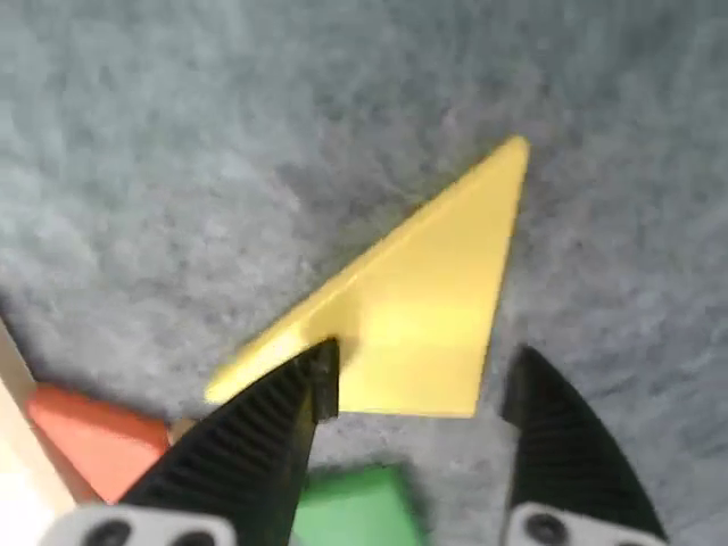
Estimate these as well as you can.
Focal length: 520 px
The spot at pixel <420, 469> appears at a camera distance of 14 centimeters.
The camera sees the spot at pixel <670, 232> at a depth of 11 centimeters.
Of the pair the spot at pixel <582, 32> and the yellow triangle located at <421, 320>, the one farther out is the yellow triangle located at <421, 320>.
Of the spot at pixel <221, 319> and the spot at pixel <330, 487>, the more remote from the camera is the spot at pixel <330, 487>.
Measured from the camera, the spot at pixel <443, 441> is 14 centimeters away.
